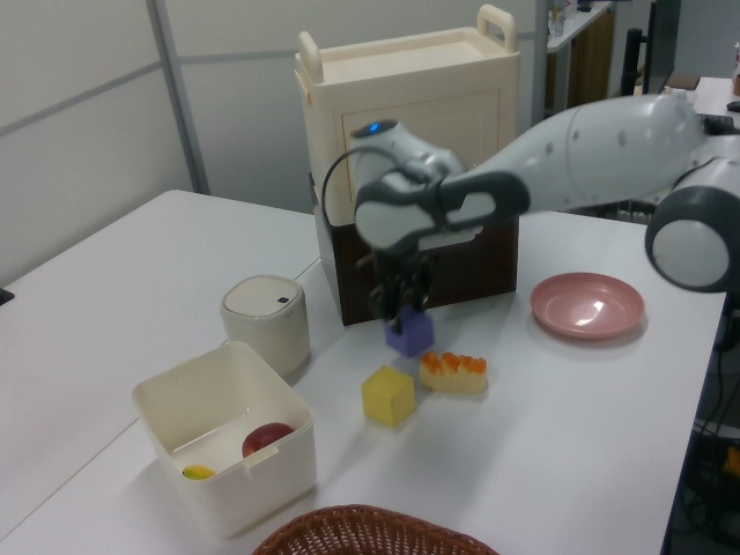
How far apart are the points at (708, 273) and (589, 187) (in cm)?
15.9
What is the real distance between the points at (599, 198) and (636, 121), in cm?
9.3
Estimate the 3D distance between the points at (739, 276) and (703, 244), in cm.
4.7
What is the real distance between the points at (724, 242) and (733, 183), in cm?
6.6
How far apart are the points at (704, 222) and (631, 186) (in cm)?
10.9
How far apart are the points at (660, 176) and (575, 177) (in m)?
0.09
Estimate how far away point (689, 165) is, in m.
0.69
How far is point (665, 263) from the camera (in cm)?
65.8
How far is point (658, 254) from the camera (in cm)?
66.2
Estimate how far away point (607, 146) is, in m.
0.71
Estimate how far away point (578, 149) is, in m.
0.73
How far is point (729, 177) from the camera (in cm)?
65.2
